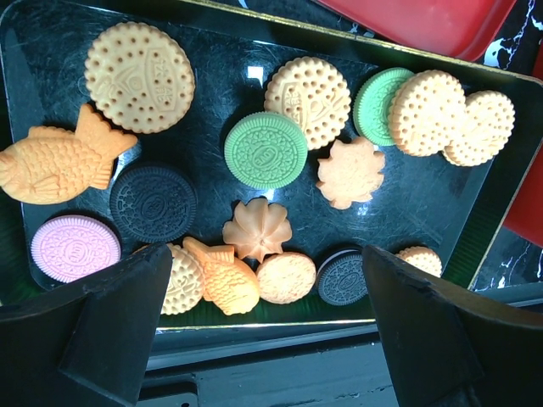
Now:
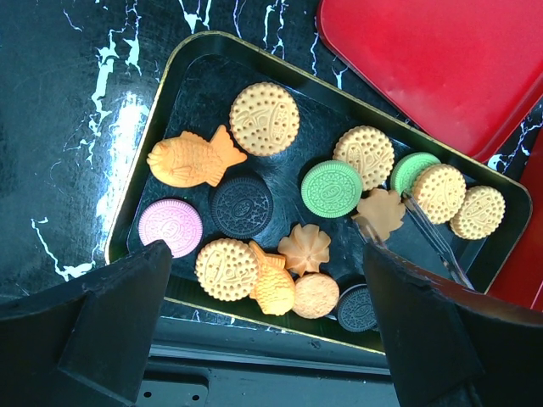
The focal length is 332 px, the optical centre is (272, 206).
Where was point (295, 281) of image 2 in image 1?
[256, 270]
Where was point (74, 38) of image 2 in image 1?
out of view
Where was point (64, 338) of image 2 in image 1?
on the gripper
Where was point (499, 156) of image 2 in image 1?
[500, 42]
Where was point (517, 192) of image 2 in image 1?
[529, 89]
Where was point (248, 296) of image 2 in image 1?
[202, 300]
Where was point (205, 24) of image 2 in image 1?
out of view
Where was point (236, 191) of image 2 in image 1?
[136, 187]
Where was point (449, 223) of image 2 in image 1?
[441, 152]
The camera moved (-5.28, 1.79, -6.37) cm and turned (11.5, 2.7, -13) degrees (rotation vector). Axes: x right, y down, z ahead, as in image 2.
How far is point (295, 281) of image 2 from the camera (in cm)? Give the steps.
Match in image 1: (256, 270)
Lens distortion: small
Without the rotation = (256, 270) rotated by (-11.5, -2.7, 13) degrees = (216, 335)
Shift in x = 216 - 295 = -79 px
Pixels from centre = 216 - 272 = -56 px
Depth = (focal length × move right - pixels from centre × move ahead) / shift = (332 × (-5.28) - (-56) × (-6.37)) / (-79) = (-1752.96 - 356.72) / (-79) = -2109.68 / (-79) = 26.7 cm
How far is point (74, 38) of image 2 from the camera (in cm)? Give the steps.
Match in image 1: out of view, so can't triangulate
Estimated depth ≈ 19.9 cm
